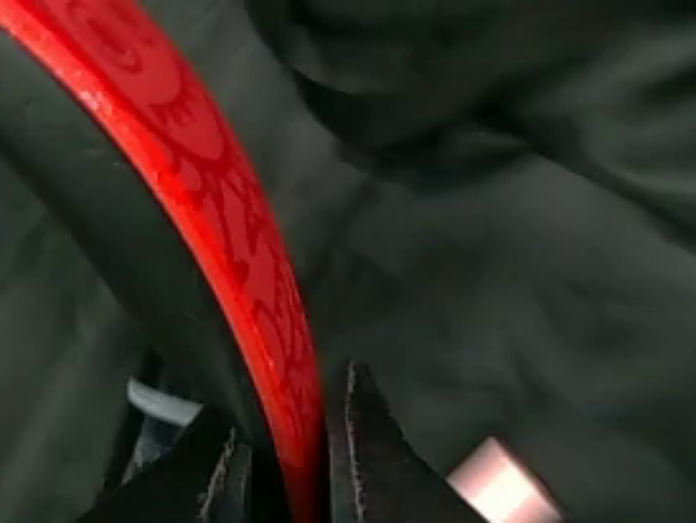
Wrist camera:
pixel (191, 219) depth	0.104 m
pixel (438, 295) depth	0.325 m
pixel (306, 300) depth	0.346 m
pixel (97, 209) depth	0.104 m
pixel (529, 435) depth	0.303 m
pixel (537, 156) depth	0.313 m
